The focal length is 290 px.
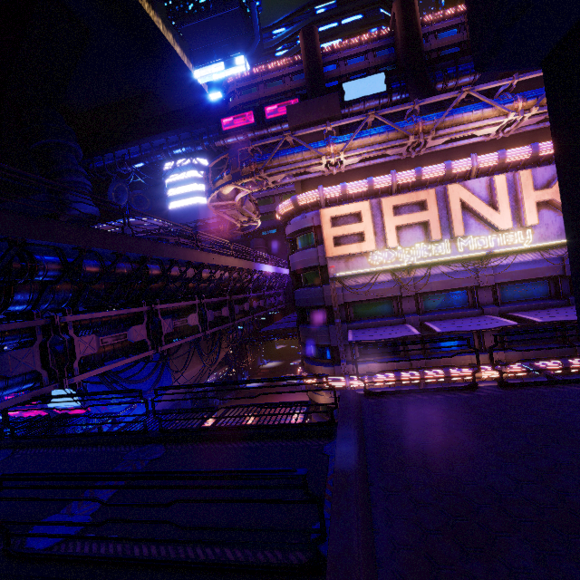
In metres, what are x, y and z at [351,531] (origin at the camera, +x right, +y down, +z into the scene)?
(0.69, 2.74, 3.29)

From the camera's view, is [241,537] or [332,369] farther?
[332,369]

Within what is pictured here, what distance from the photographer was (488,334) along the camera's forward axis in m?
20.0

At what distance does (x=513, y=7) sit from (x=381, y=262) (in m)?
18.4

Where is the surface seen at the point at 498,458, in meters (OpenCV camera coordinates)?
(3.12, 2.51, 4.34)

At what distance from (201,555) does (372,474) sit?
8.84ft

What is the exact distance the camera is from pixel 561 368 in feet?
21.3

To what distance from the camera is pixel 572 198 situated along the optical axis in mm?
2121

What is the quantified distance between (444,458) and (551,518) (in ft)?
4.54

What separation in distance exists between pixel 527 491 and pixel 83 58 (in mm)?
85370

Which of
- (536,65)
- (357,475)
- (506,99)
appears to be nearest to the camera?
(536,65)

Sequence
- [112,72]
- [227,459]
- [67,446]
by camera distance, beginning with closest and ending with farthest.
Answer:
[227,459], [67,446], [112,72]

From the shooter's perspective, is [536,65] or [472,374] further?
[472,374]

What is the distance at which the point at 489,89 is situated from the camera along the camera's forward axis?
22078 millimetres

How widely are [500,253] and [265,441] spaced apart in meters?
19.1

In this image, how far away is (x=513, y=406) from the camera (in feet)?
19.0

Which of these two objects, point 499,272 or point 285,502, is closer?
point 285,502

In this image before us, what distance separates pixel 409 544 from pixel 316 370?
780 inches

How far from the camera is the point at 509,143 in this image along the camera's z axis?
22.0 m

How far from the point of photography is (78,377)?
34.2ft

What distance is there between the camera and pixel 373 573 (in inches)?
113

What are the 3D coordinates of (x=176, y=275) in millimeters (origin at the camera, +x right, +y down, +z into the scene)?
(-6235, -770, 15898)

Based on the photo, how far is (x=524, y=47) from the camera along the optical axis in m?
2.21
